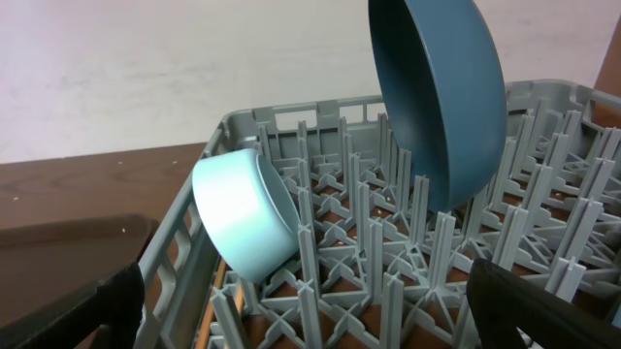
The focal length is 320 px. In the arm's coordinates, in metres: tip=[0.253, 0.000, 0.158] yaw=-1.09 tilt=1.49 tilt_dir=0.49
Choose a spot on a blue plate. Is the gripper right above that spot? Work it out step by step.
Blue plate: at (434, 49)
Where the gripper would land: below the picture
Gap right in the picture ≈ 0.074 m
Gap up in the picture ≈ 0.115 m
Picture right, in the arm's axes = (cos(yaw), sin(yaw)) = (cos(-1.09), sin(-1.09)) = (0.462, -0.887)
Picture up, in the arm's axes = (-sin(yaw), cos(yaw)) = (0.887, 0.462)
Move = gap right × picture right + gap up × picture up = 0.074 × (0.462, -0.887) + 0.115 × (0.887, 0.462) = (0.136, -0.013) m
Target = tip + move = (0.253, 0.000) + (0.136, -0.013) = (0.389, -0.013) m
Distance to move = √(0.136² + (-0.013)²) = 0.137 m
Lined up (within 0.02 m)? 0.137 ≥ 0.02, so no
